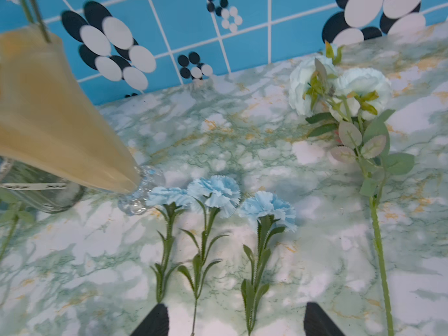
Distance from the claw tips to the yellow vase near (24, 111) is estimated at 241 millimeters.
